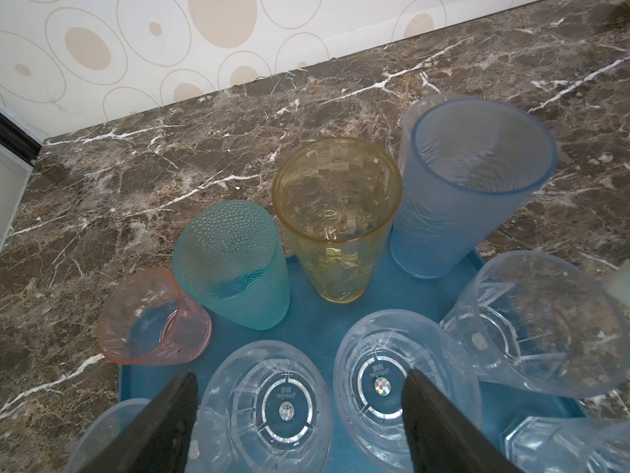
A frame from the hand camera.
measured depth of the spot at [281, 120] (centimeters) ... 41.8
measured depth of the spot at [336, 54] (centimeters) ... 50.4
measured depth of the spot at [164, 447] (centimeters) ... 7.3
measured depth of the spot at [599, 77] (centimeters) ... 39.1
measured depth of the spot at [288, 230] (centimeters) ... 16.1
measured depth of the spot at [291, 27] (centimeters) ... 45.4
